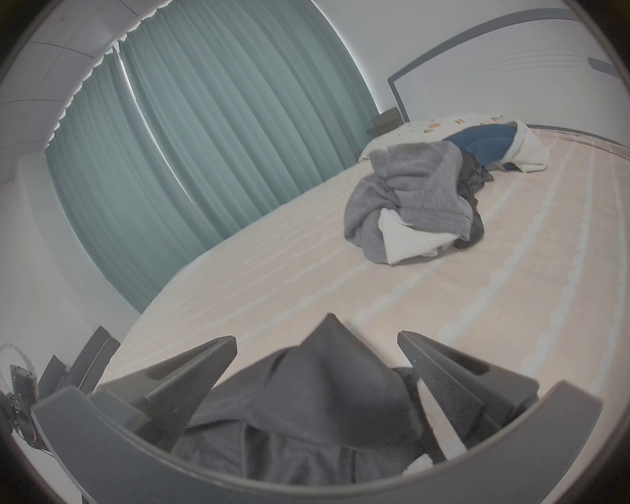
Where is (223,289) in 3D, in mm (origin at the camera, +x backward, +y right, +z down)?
(-443, -249, 102)

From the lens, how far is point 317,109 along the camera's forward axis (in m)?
1.119

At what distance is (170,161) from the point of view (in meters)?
1.042

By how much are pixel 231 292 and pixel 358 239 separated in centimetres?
32.4

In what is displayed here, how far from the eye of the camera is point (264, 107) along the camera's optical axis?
1.033 m

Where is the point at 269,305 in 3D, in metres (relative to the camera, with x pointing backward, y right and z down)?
(-0.290, -0.078, 0.092)

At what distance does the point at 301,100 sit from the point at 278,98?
0.173 m

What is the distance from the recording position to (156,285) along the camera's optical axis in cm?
144.9

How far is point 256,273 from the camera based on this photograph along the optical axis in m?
0.425

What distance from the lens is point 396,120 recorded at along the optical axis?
1004mm

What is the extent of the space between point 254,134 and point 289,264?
1210mm

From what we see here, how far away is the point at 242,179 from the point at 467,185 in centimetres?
136.2

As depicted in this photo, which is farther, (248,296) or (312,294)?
(248,296)

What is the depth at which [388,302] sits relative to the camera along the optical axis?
19.1 cm

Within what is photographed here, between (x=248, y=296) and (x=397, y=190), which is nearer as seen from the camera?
(x=397, y=190)

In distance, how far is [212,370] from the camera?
0.210 feet

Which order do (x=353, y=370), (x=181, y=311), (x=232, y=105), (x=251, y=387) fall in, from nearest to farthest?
(x=353, y=370) → (x=251, y=387) → (x=181, y=311) → (x=232, y=105)

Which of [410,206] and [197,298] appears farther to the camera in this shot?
[197,298]

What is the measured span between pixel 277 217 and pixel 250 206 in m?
0.613

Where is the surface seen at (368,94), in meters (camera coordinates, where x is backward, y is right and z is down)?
(-1.119, 0.447, -1.294)

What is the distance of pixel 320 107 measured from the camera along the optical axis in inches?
43.94

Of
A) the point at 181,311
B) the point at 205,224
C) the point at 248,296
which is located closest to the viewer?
the point at 248,296

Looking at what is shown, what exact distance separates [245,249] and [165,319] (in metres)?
0.394
